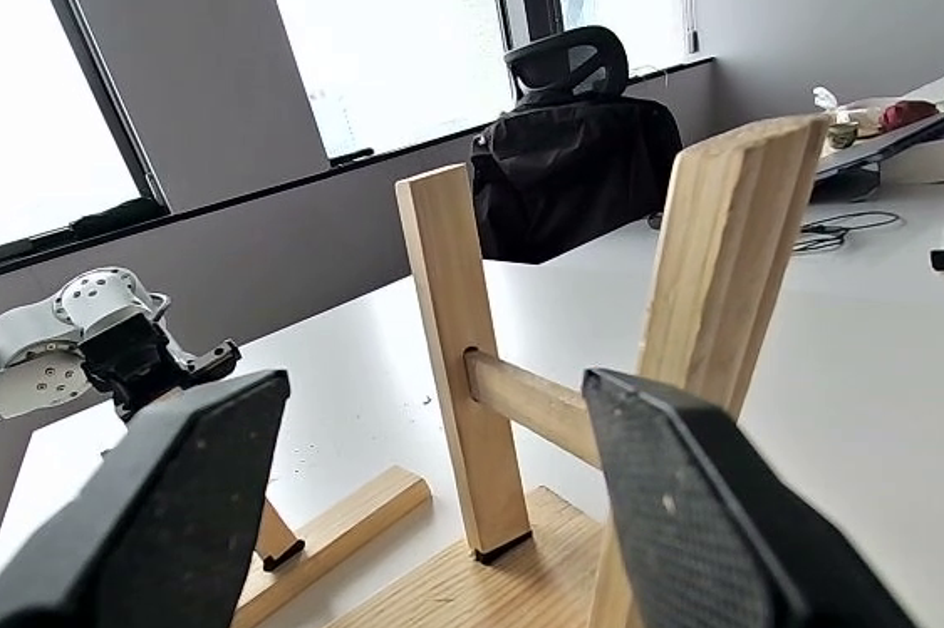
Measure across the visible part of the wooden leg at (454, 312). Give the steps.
Real size ≈ 21.4 cm
Endpoints: (430, 174), (497, 555)
Apparent size = √((497 − 430)² + (555 − 174)²) = 387 px
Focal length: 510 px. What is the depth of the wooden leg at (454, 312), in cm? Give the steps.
Distance from the camera = focal length × real size / apparent size = 510 × 21.4 / 387 = 28.2 cm
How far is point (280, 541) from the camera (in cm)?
34.1
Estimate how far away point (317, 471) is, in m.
0.462
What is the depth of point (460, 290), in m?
0.276
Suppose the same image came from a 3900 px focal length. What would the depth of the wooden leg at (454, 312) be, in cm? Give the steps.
Distance from the camera = focal length × real size / apparent size = 3900 × 21.4 / 387 = 215.7 cm
